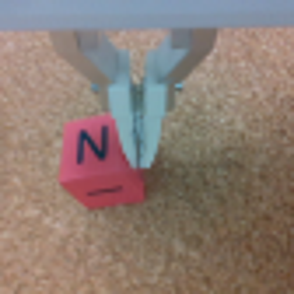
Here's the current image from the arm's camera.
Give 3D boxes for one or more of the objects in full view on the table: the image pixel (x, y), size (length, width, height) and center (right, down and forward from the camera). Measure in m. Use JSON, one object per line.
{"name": "red cube", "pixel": [96, 169], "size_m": [0.034, 0.030, 0.048], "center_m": [-0.020, 0.009, 0.183]}

